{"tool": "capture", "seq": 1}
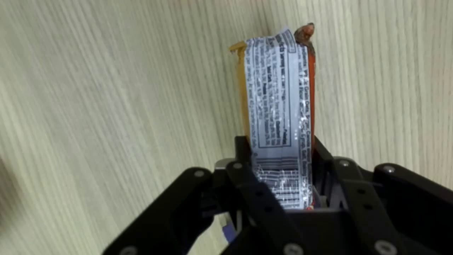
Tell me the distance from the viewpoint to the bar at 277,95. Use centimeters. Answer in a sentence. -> The depth of the bar at 277,95 is 14.0 centimeters.
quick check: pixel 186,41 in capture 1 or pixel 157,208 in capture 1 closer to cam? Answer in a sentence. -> When pixel 186,41 in capture 1 and pixel 157,208 in capture 1 are compared by distance to the camera, the closer is pixel 157,208 in capture 1.
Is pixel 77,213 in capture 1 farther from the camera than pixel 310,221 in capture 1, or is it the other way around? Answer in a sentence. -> Checking pixel 77,213 in capture 1 against pixel 310,221 in capture 1, the farther from the camera turns out to be pixel 77,213 in capture 1.
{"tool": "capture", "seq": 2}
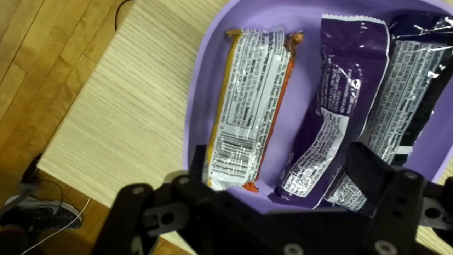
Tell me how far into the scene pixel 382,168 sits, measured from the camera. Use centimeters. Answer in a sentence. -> The z-distance from the camera to pixel 382,168 is 12.0 centimeters.
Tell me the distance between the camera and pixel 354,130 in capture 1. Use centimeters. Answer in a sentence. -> Pixel 354,130 in capture 1 is at a depth of 21.3 centimeters.
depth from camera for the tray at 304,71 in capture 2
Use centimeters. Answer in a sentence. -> In camera coordinates, the tray at 304,71 in capture 2 has a depth of 18.6 centimeters.
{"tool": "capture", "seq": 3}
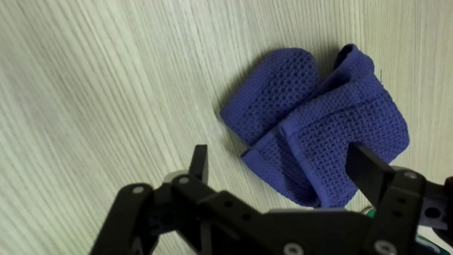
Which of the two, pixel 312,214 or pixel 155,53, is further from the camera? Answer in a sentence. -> In this photo, of pixel 312,214 and pixel 155,53, the more distant one is pixel 155,53.
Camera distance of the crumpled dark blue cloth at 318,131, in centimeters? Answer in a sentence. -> The distance between the lens and the crumpled dark blue cloth at 318,131 is 20.4 centimeters.
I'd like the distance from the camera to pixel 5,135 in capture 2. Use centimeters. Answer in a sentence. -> The distance between the lens and pixel 5,135 in capture 2 is 100.9 centimeters.
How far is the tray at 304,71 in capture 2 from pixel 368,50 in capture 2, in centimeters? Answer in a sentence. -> The actual distance between the tray at 304,71 in capture 2 and pixel 368,50 in capture 2 is close to 4.4 centimeters.
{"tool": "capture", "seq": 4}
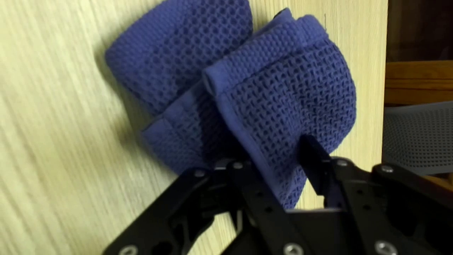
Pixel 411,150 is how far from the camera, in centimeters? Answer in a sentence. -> The camera sees pixel 411,150 at a depth of 84.6 centimeters.
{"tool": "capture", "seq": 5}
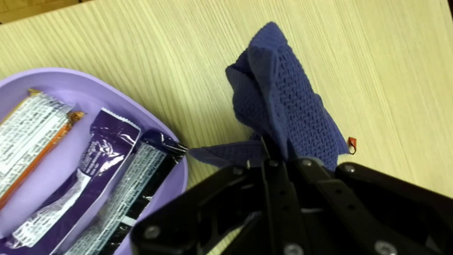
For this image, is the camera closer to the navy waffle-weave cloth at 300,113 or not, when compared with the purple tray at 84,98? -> yes
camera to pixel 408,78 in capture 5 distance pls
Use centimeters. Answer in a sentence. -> Pixel 408,78 in capture 5 has a depth from the camera of 47.5 centimeters.
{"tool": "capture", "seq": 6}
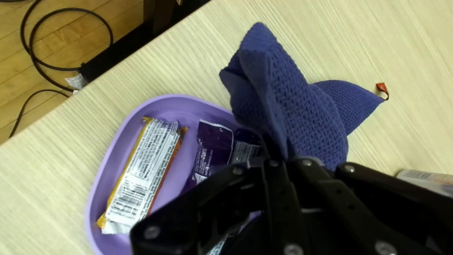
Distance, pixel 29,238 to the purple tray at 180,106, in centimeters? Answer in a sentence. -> Between pixel 29,238 and the purple tray at 180,106, the distance is 18.8 centimeters.
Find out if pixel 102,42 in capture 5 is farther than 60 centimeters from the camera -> no
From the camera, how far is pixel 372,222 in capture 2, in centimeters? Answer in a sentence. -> Pixel 372,222 in capture 2 is at a depth of 7.9 centimeters.
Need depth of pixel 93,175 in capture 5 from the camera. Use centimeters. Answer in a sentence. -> In camera coordinates, pixel 93,175 in capture 5 has a depth of 21.9 centimeters.
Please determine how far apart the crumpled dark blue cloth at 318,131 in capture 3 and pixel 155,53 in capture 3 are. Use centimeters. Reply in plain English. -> Straight-line distance, the crumpled dark blue cloth at 318,131 in capture 3 to pixel 155,53 in capture 3: 13.7 centimeters.
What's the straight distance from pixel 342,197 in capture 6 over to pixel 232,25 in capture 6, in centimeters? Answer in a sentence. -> Measured point to point, pixel 342,197 in capture 6 and pixel 232,25 in capture 6 are 27.6 centimeters apart.
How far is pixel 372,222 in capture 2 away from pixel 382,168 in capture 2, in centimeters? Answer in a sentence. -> As the crow flies, pixel 372,222 in capture 2 to pixel 382,168 in capture 2 is 5.0 centimeters.
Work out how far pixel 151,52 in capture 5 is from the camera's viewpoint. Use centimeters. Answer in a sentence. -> Pixel 151,52 in capture 5 has a depth from the camera of 27.8 centimeters.
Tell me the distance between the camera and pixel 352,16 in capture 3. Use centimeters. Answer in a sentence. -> By my estimate, pixel 352,16 in capture 3 is 25.6 centimeters from the camera.
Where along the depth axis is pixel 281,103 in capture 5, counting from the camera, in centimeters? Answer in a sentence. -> The distance from the camera to pixel 281,103 in capture 5 comes out to 15.6 centimeters.
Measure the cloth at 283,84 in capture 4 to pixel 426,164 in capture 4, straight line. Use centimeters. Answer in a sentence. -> Between the cloth at 283,84 in capture 4 and pixel 426,164 in capture 4, the distance is 95.5 centimeters.
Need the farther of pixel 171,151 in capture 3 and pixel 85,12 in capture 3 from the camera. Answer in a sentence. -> As for pixel 171,151 in capture 3 and pixel 85,12 in capture 3, the farther away is pixel 171,151 in capture 3.
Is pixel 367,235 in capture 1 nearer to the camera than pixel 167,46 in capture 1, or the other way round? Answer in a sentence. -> Between pixel 167,46 in capture 1 and pixel 367,235 in capture 1, the lens is nearest to pixel 367,235 in capture 1.
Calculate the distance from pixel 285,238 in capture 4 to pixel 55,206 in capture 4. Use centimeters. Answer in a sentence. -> Measured point to point, pixel 285,238 in capture 4 and pixel 55,206 in capture 4 are 11.7 centimeters apart.
